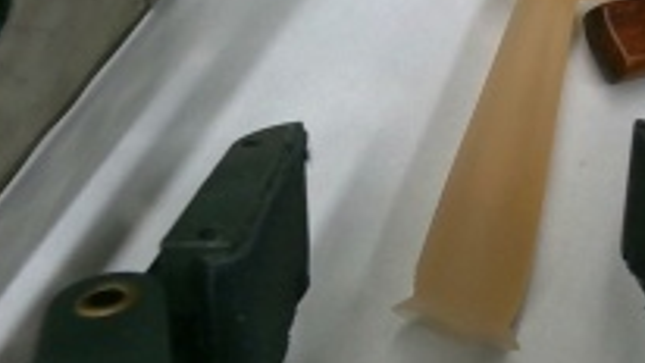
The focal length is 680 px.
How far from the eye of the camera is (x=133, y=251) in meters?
0.127

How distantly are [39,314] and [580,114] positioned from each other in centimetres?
10.6

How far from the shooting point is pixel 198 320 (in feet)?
0.226

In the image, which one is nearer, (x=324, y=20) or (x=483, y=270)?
(x=483, y=270)

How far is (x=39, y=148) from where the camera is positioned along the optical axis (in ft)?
0.437

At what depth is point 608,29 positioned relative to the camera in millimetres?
125

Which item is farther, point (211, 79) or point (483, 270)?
point (211, 79)

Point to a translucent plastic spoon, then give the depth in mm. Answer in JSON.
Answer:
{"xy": [527, 111], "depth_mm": 119}

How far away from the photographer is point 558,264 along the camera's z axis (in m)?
0.122

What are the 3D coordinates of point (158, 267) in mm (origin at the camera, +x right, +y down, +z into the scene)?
(-16, 8, 72)

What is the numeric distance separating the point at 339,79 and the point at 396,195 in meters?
0.026

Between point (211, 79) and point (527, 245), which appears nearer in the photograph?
point (527, 245)

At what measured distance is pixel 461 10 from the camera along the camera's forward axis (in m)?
0.139

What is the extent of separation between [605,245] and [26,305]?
4.06 inches

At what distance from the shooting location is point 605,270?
0.121 meters

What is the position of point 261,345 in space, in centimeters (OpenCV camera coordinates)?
(-0.6, 1.7, 7.6)

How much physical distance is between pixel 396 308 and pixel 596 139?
5.2 cm

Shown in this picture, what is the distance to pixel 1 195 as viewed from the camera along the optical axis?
131 millimetres
